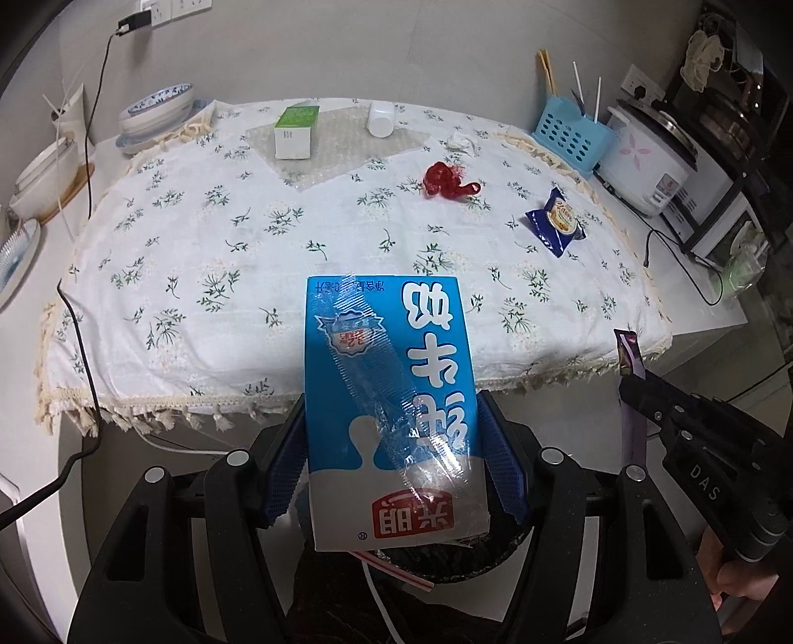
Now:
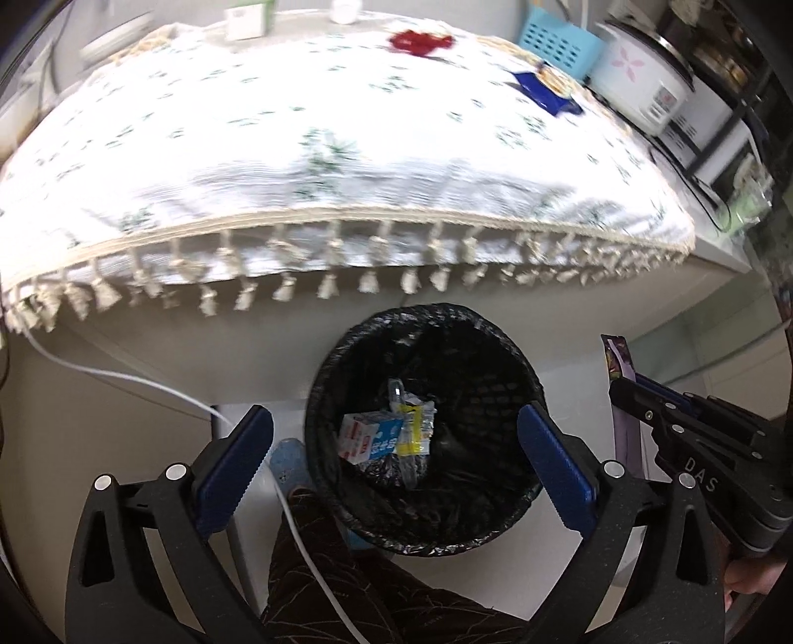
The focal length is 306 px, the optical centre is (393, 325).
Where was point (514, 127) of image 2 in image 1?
[520, 296]
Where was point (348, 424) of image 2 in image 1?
hidden
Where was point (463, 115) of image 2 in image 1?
[482, 298]
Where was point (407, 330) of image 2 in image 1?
hidden
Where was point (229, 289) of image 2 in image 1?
hidden
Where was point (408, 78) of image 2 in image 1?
[442, 246]
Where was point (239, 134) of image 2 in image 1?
hidden
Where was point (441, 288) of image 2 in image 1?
hidden
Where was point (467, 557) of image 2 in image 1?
[469, 590]
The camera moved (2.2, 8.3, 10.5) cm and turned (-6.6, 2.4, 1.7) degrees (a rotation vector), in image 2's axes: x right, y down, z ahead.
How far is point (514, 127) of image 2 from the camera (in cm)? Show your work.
In image 1: (520, 296)
Lens distortion: too large to triangulate
Estimated depth ≈ 18.1 cm
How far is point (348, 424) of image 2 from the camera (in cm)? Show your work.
In image 1: hidden, so can't triangulate
Estimated depth ≈ 40.6 cm
